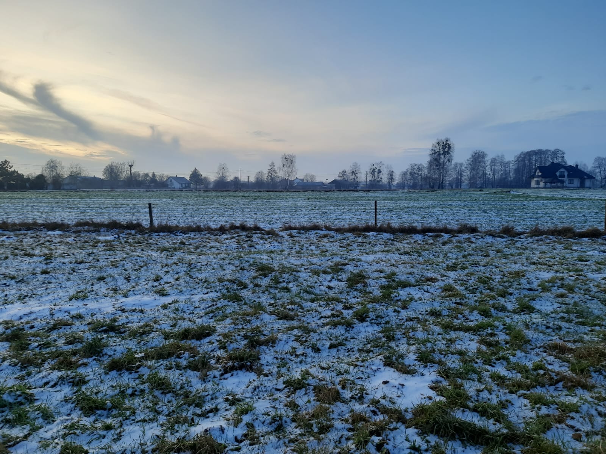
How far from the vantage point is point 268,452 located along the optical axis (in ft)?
9.62

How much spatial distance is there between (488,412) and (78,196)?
68053 mm

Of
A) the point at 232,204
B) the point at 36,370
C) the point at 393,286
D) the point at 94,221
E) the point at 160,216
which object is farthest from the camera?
the point at 232,204

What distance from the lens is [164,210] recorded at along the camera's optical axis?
2994 cm

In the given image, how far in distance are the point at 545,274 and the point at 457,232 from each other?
7.25 metres

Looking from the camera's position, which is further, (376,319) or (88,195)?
(88,195)

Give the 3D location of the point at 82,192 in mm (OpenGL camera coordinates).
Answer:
(-53137, 8270, -75500)

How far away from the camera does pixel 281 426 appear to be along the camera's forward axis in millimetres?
3238

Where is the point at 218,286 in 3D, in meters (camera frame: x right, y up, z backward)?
(-2.03, -1.43, -7.51)

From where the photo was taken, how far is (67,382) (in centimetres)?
405

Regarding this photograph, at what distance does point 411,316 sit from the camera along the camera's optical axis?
5.79m

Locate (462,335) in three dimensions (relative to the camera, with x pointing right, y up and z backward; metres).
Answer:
(2.54, -1.74, -4.99)

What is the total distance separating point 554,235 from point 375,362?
13875 millimetres

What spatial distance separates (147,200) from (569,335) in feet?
164

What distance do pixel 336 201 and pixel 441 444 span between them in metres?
40.4

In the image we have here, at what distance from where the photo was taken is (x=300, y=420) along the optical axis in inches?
130

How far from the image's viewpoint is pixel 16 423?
336 cm

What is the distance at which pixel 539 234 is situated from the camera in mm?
13914

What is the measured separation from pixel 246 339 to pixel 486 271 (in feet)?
21.6

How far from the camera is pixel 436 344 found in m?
4.73

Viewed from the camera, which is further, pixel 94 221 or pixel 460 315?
pixel 94 221

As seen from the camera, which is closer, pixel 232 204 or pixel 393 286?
pixel 393 286

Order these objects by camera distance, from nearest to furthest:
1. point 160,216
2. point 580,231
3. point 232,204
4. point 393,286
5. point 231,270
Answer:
1. point 393,286
2. point 231,270
3. point 580,231
4. point 160,216
5. point 232,204
